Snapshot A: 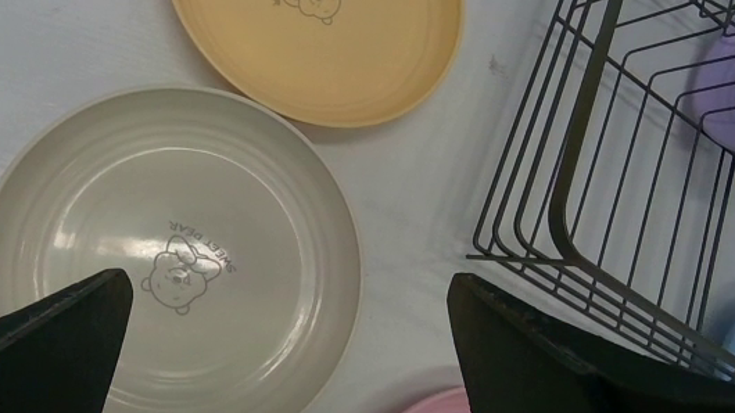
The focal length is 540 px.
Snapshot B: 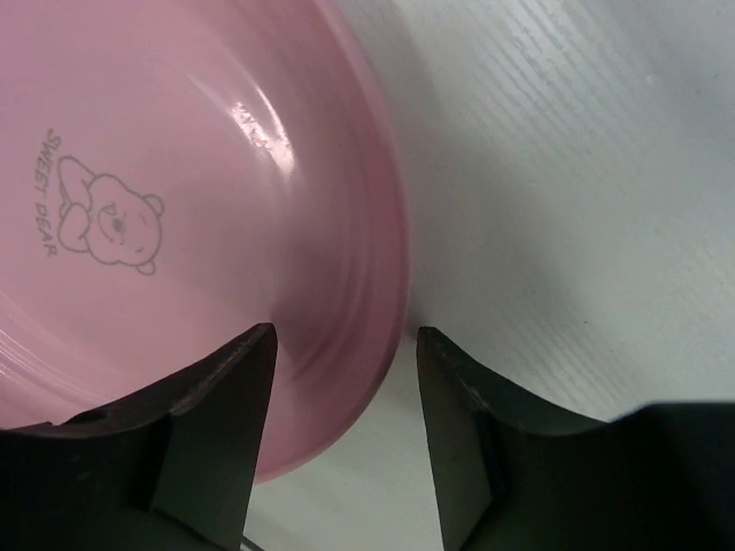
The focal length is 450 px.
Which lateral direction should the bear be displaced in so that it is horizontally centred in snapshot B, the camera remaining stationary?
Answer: Right.
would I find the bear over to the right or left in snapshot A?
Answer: Left.
